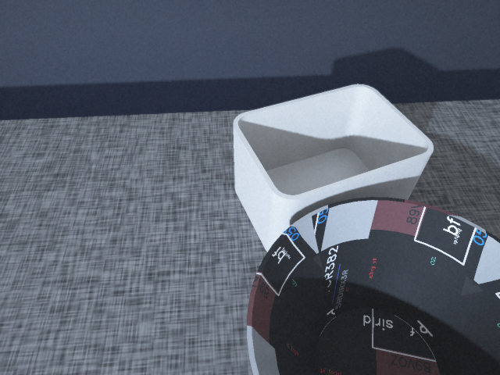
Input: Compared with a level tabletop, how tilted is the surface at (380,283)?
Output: 57 degrees.
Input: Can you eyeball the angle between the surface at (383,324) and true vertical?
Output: 90 degrees.
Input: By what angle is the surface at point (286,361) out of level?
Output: 58 degrees.
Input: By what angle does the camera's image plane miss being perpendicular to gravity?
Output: 41 degrees.
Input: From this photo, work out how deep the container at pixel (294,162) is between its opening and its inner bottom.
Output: 7.0 centimeters.
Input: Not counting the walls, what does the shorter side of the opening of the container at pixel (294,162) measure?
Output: 8.5 centimeters.
